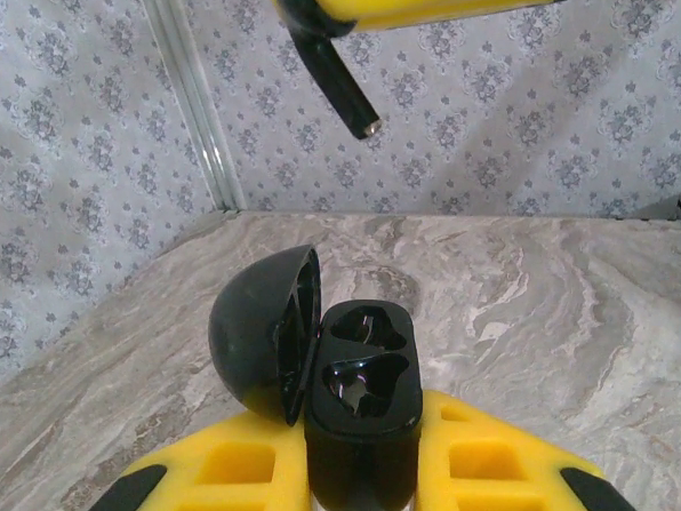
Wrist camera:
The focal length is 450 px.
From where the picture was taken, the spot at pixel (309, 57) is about 74 mm away.
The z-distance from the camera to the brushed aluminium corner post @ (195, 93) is 755 mm.
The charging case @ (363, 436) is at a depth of 68 mm.
